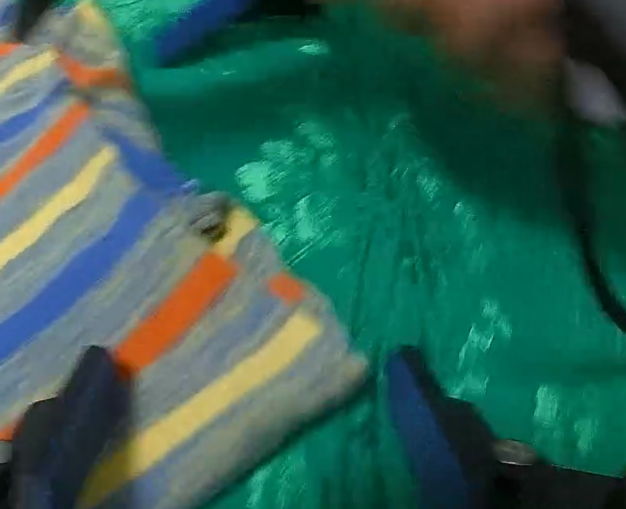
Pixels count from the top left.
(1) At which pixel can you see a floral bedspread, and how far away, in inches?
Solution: I don't see the floral bedspread anywhere in the frame.
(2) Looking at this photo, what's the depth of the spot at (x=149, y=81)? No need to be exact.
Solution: 7 inches.
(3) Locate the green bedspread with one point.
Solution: (x=455, y=209)
